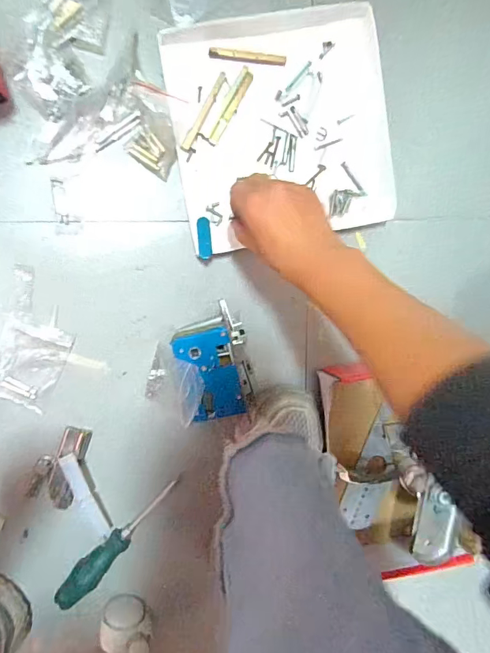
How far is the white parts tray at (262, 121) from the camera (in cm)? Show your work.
Edges: (303, 7), (341, 229)
True size parallel to the image plane ≈ 24.0 cm
Size in pixels = √((341 - 303)² + (229 - 7)²) = 225 px
Focal length ≈ 430 px
Distance = focal length × true size / size in pixels = 430 × 24.0 / 225 = 45.9 cm
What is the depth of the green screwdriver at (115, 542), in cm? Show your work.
Edges: (171, 480), (69, 609)
True size parallel to the image plane ≈ 18.8 cm
Size in pixels = √((171 - 69)² + (609 - 480)²) = 164 px
Distance = focal length × true size / size in pixels = 430 × 18.8 / 164 = 49.3 cm
